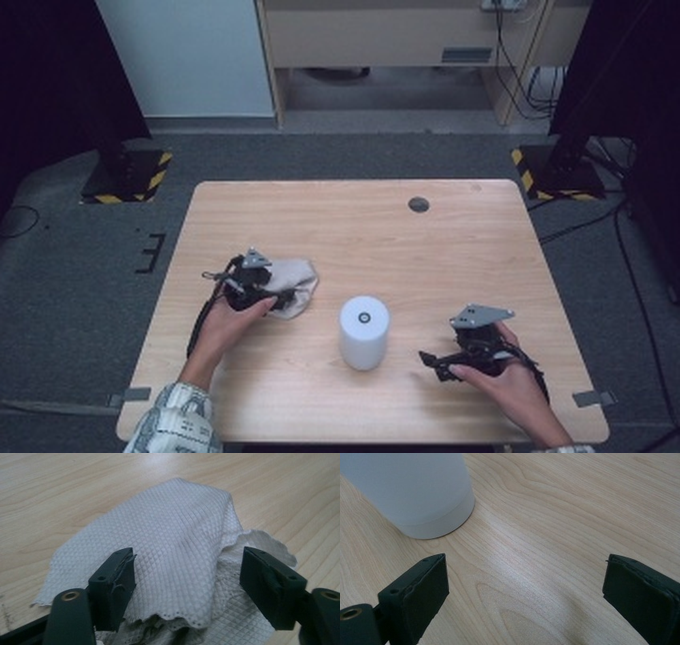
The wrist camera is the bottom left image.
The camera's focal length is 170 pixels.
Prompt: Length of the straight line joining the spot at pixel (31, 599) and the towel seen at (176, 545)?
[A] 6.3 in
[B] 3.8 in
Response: B

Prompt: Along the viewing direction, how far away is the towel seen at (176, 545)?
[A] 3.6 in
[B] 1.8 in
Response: A

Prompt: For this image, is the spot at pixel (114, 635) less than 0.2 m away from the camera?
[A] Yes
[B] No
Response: A

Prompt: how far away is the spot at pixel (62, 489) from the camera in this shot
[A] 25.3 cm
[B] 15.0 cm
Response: B

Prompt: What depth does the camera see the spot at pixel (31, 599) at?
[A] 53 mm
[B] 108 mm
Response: B

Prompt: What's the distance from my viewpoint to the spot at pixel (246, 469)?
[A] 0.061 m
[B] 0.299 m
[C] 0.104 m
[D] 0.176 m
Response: D

